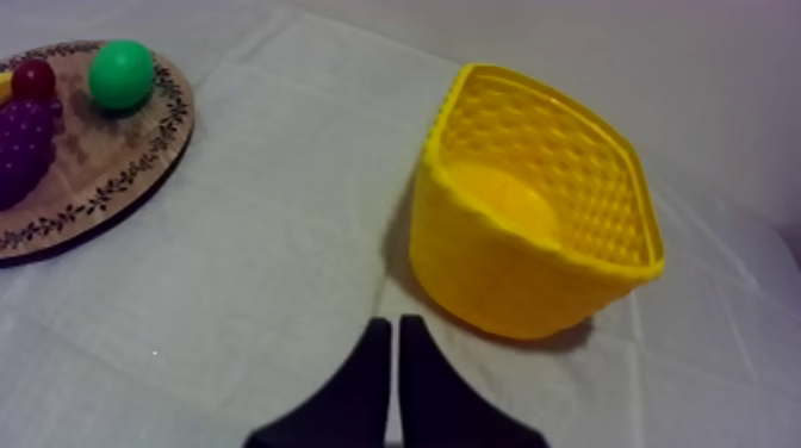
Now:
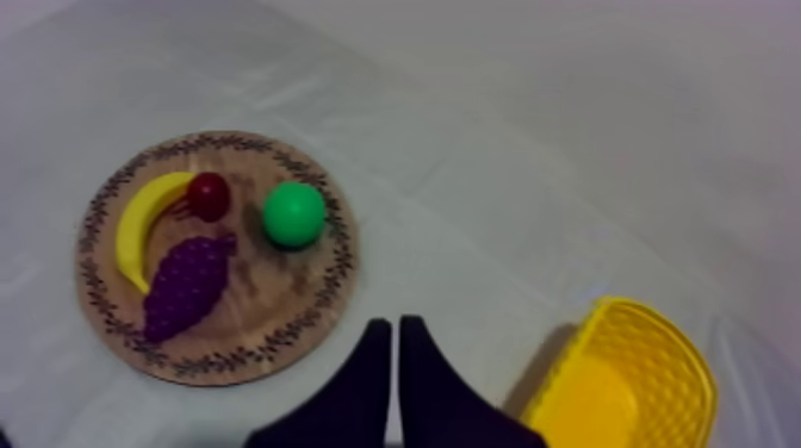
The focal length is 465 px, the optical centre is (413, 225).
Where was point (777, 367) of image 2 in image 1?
[684, 178]
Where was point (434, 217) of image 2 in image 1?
[270, 73]
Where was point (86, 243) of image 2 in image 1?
out of view
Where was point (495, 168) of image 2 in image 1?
[326, 36]
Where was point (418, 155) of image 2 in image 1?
[246, 35]
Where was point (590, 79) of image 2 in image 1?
out of view
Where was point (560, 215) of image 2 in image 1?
[403, 63]
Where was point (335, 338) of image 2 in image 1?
[177, 181]
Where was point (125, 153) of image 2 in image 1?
out of view
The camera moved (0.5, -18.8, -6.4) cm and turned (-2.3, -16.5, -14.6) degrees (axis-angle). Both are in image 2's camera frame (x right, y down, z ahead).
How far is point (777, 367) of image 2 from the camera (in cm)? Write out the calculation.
Match in image 1: (684, 178)
Lens distortion: too large to triangulate
Estimated depth ≈ 53.2 cm
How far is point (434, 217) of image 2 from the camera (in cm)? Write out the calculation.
Match in image 1: (270, 73)
Lens distortion: too large to triangulate
Estimated depth ≈ 53.7 cm
